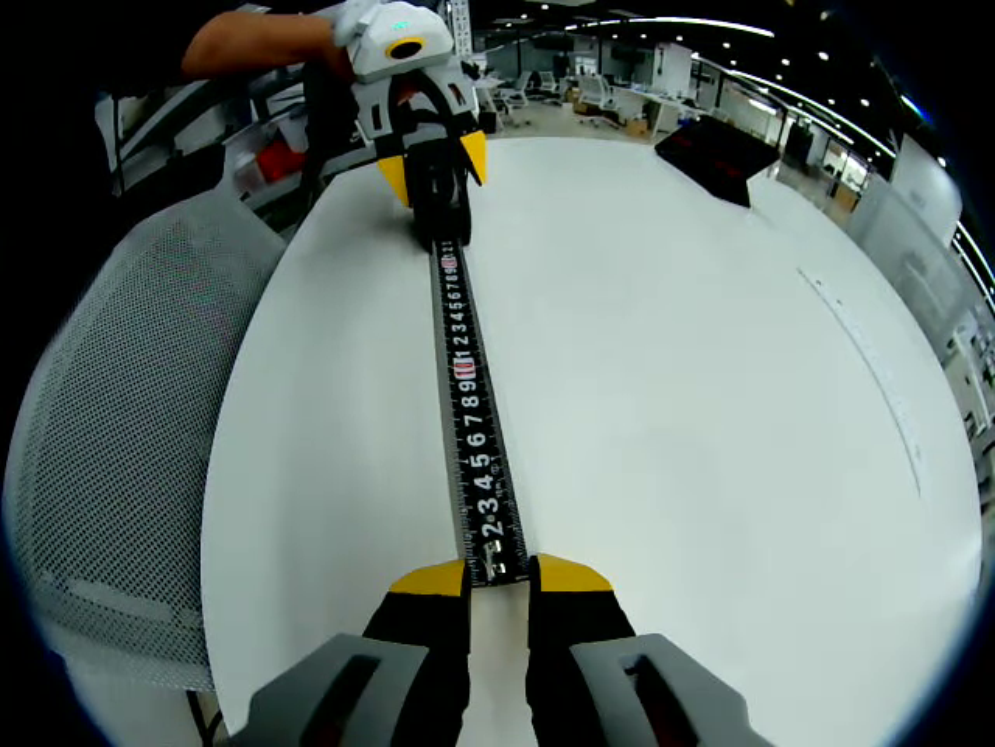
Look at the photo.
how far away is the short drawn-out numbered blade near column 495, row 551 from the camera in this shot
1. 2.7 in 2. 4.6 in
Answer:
2
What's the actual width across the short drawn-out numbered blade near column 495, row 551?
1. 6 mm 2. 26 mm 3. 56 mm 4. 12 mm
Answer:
2
